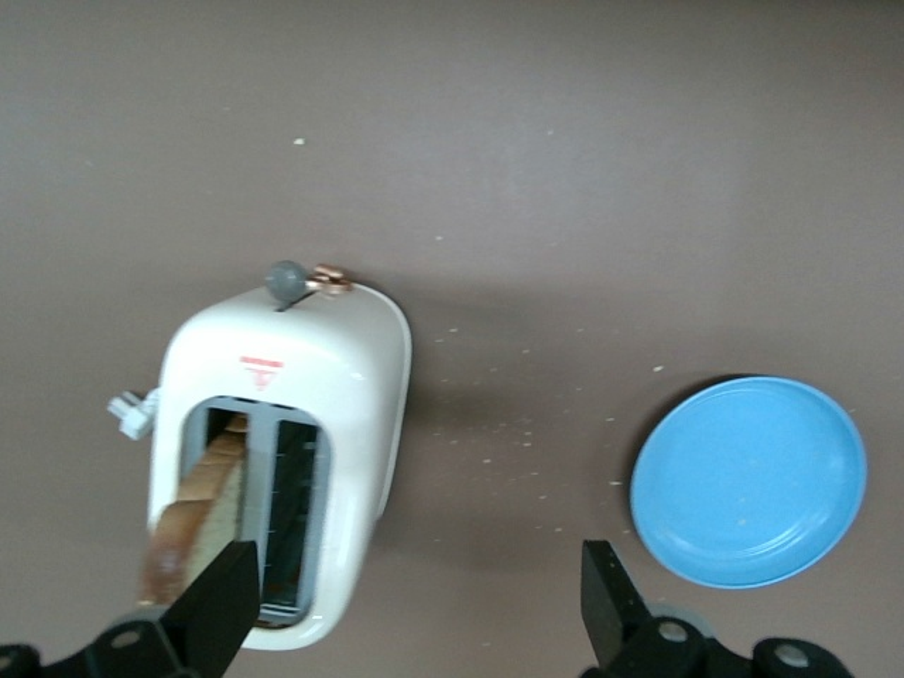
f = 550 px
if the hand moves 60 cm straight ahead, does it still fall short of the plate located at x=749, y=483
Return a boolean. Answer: false
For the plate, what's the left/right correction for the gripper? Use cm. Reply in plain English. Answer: Should be 27.2 cm right.
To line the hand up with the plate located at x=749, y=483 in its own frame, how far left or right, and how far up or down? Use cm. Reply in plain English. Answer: Move 27.2 cm right and 9.0 cm down.
